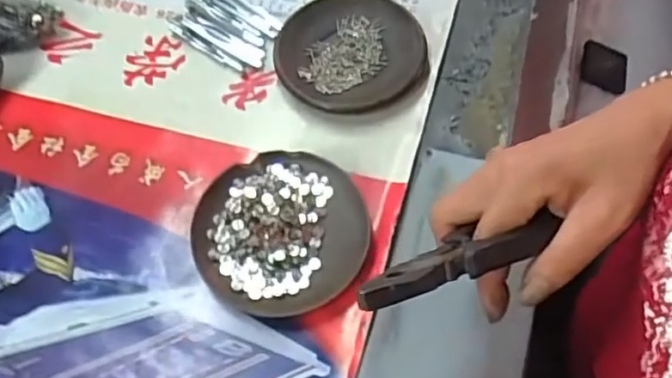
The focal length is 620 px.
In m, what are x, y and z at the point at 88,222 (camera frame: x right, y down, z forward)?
(-0.176, 0.023, 0.443)

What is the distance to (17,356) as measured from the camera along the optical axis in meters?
0.400

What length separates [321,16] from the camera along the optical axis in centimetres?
50.7

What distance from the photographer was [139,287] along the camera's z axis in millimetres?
418

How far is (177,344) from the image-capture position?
398 millimetres

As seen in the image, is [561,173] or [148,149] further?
[148,149]

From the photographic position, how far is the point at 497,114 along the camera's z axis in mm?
468

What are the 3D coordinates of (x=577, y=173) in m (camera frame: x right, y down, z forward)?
(0.118, -0.008, 0.305)

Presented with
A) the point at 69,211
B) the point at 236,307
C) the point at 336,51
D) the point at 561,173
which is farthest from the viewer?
the point at 336,51

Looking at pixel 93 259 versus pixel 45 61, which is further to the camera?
pixel 45 61

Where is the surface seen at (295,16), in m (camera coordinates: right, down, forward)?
(-0.033, -0.141, 0.509)

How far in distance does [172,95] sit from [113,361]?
0.207 metres

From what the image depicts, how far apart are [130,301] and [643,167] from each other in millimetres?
317

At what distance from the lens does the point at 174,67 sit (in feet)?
1.661

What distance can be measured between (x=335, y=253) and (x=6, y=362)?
22.1cm

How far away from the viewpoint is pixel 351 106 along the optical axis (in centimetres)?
46.0

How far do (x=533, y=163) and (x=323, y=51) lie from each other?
0.772ft

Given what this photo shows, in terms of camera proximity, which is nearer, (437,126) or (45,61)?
(437,126)

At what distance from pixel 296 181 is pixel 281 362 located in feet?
0.398

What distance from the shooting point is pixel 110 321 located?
0.407 metres

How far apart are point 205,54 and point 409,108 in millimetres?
173

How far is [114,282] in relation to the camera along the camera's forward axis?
1.378ft

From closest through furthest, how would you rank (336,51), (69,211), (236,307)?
1. (236,307)
2. (69,211)
3. (336,51)
